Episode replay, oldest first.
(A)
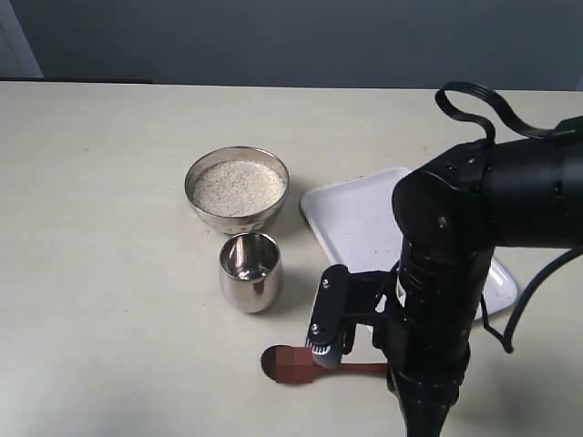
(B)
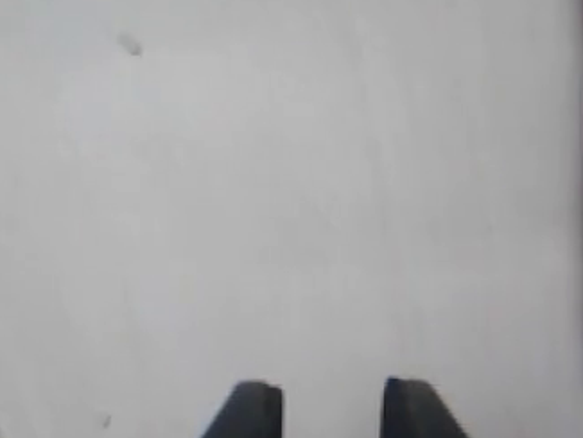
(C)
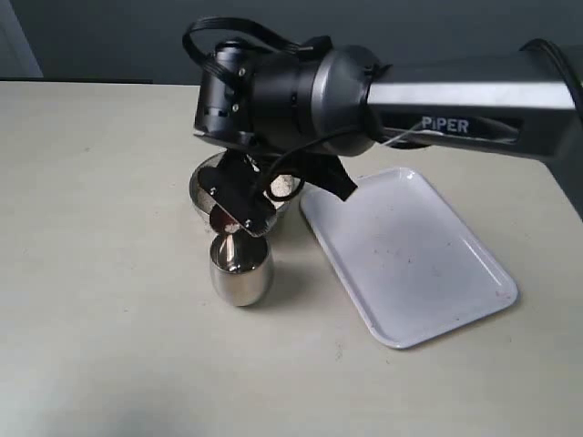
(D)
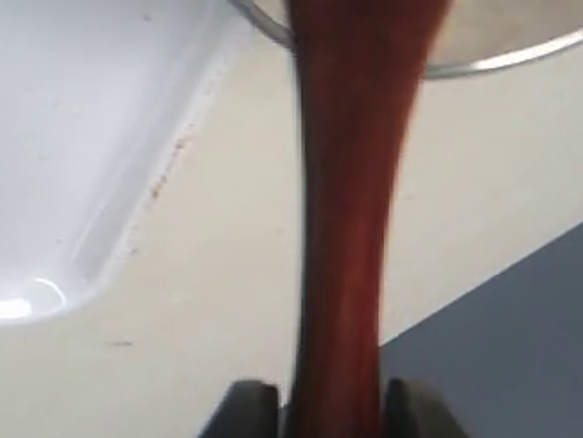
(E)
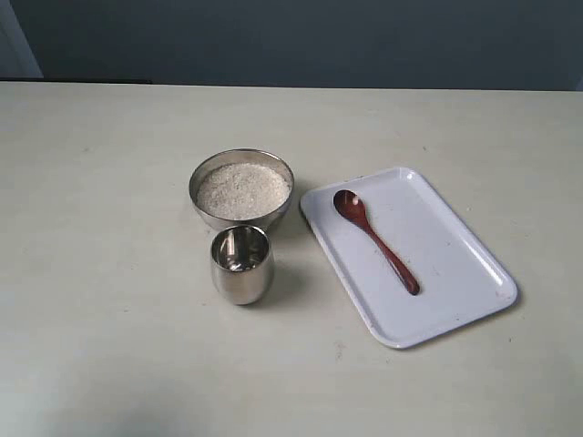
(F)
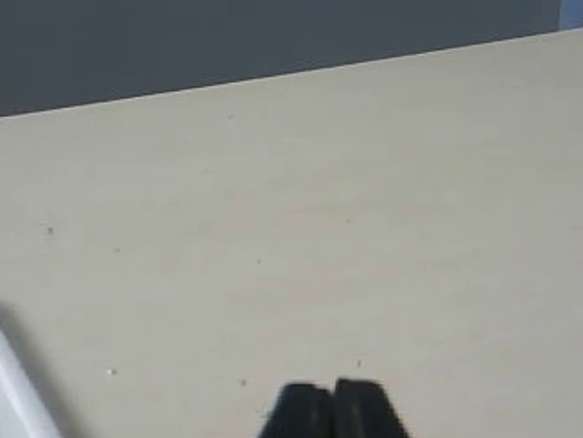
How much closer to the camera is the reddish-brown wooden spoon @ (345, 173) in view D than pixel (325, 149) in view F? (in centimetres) 44.9
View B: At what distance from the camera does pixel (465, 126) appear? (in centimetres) 14.9
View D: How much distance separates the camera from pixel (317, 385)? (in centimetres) 11.0
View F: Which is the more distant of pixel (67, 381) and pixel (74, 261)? pixel (74, 261)
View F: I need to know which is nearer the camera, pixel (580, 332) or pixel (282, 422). pixel (282, 422)
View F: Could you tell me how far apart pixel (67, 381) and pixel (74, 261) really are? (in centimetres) 9.5
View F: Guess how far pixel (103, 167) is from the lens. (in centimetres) 56.2
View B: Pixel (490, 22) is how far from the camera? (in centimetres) 14.1
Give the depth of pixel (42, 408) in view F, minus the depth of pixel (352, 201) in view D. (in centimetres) 28.0
